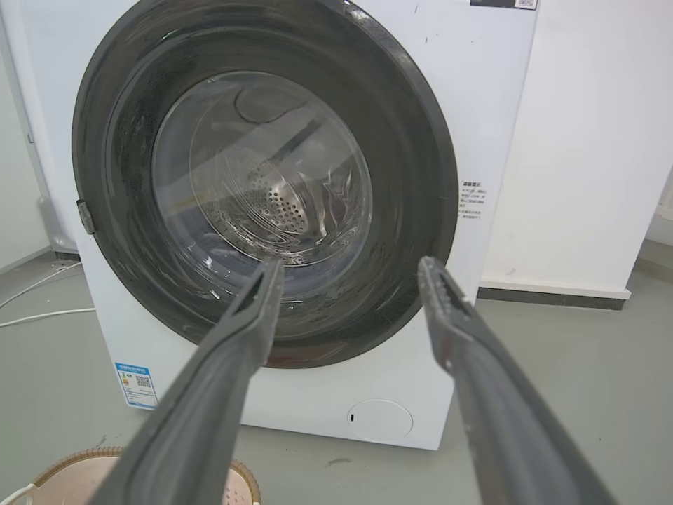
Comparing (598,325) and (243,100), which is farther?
(598,325)

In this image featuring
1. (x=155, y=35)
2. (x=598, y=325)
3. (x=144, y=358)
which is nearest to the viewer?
(x=155, y=35)

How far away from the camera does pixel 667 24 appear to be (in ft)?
2.417

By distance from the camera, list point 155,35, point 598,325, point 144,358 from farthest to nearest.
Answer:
point 598,325 > point 144,358 > point 155,35

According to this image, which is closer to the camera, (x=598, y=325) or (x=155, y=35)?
(x=155, y=35)

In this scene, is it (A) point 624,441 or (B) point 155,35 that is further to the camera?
(A) point 624,441

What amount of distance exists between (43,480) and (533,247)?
1.186 metres

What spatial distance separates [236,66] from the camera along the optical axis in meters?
0.383

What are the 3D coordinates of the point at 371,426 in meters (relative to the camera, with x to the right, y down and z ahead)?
(0.062, 0.317, 0.624)

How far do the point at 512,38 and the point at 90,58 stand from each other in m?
0.491

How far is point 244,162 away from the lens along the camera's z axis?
0.472 metres

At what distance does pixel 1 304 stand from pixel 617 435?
1711mm

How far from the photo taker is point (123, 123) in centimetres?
42.4

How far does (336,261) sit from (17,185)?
1.249 meters

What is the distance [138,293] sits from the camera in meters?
0.513

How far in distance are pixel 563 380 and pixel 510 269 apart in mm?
360

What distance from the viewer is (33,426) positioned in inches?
26.91

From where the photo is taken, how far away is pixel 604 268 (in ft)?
3.358

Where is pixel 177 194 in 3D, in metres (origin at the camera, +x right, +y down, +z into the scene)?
(-0.224, -0.082, 0.486)

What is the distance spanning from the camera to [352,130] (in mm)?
389

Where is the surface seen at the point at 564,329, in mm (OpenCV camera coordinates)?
(683, 230, 1003)

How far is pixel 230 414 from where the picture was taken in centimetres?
7.5

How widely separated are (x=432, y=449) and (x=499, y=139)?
1.814 feet
